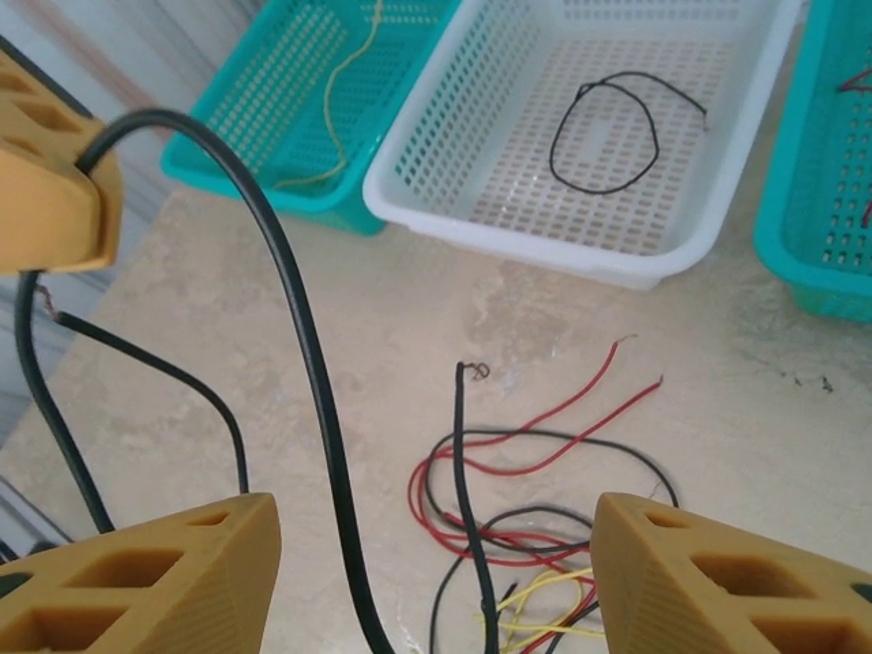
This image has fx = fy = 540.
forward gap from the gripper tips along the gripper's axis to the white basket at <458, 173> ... 17.7 inches
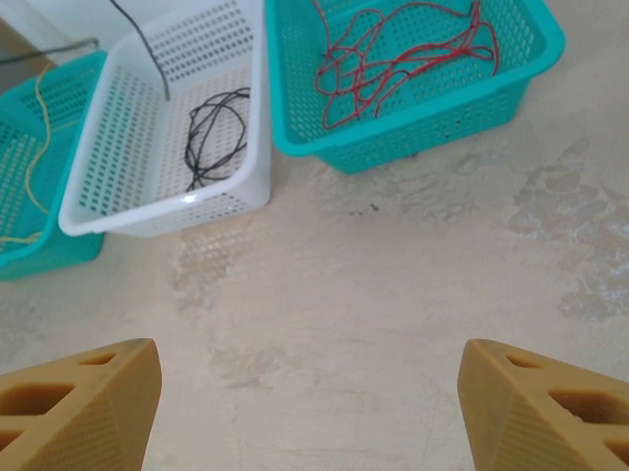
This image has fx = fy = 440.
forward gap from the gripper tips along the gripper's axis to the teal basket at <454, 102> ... 11.6 inches
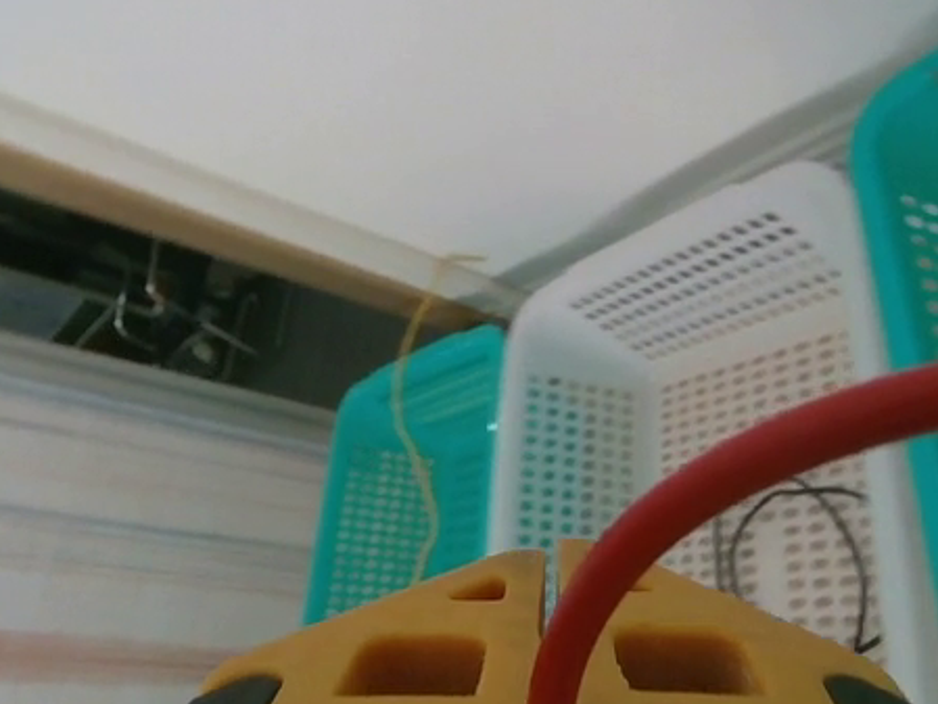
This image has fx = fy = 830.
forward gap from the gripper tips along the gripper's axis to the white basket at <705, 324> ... 15.2 inches
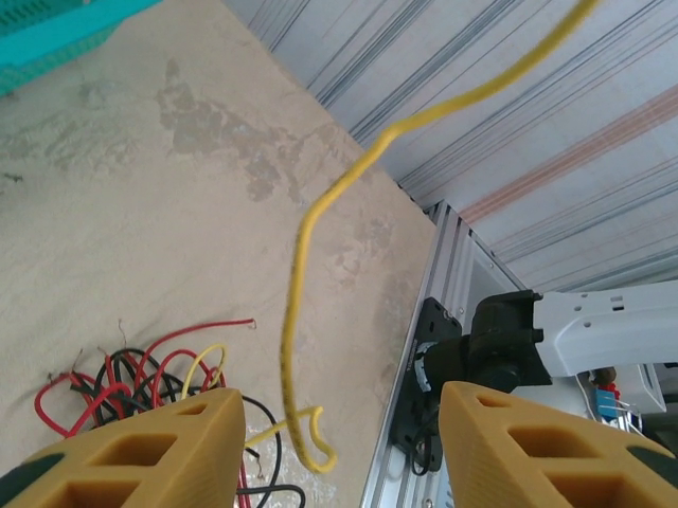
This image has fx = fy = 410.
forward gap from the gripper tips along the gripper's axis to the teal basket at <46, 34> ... 7.5 inches
